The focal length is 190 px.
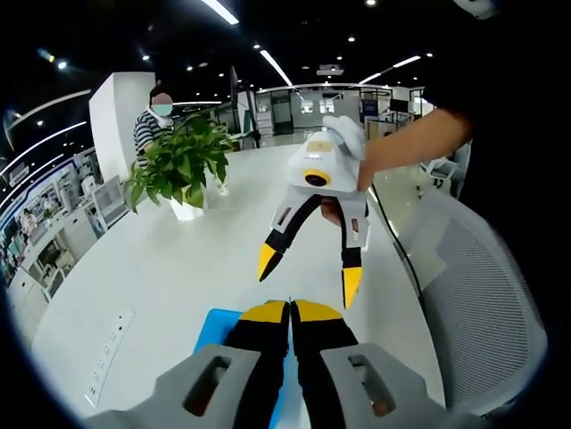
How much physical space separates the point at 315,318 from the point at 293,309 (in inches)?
1.02

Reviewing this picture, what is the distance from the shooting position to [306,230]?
488 mm

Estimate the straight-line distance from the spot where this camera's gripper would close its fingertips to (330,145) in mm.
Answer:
141

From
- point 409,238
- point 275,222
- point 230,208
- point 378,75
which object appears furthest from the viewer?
point 378,75

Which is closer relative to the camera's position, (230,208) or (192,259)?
(192,259)

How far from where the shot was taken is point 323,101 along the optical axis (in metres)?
5.235

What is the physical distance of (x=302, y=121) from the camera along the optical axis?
5.661 meters

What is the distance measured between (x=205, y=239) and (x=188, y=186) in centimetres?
17.0

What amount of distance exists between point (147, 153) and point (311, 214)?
58.4 centimetres

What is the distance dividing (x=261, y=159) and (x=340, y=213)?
111.5cm

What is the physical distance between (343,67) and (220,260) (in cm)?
595.0

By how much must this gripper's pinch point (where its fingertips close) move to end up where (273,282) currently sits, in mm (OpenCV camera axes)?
(-34, 73, 233)

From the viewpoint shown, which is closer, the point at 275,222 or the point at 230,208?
the point at 275,222

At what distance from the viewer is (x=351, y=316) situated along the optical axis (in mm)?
262

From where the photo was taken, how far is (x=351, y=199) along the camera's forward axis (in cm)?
21.0

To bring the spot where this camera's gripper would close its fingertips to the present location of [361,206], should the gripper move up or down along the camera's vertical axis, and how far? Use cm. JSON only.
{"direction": "up", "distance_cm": 6.8}

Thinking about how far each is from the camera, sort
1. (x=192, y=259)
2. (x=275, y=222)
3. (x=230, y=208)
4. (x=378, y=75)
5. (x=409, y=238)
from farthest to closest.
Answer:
(x=378, y=75) → (x=230, y=208) → (x=192, y=259) → (x=409, y=238) → (x=275, y=222)

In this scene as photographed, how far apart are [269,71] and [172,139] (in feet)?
17.202

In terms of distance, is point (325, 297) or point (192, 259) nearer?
point (325, 297)

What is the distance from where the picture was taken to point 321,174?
0.174 meters

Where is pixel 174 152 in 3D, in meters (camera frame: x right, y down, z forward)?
(-0.336, -0.183, 0.457)

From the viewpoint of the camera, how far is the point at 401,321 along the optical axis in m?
0.230

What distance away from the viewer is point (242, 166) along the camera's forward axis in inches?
44.67

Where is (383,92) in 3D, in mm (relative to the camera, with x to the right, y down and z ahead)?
(3068, -3988, 4630)

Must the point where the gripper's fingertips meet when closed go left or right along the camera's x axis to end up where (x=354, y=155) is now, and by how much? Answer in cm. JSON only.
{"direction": "right", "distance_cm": 6.1}

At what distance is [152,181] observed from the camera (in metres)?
0.446

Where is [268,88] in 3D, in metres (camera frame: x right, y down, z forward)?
(-0.666, -4.179, 5.237)
